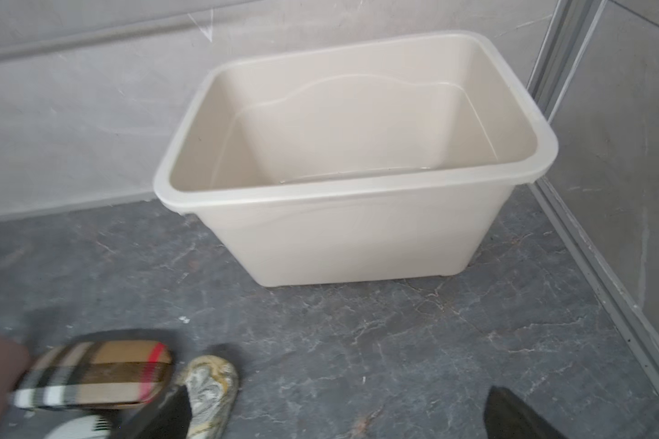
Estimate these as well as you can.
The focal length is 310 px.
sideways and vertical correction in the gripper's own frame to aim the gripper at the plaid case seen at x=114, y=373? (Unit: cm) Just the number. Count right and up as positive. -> [-22.2, -16.4]
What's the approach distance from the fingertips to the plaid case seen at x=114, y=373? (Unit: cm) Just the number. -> 14.1
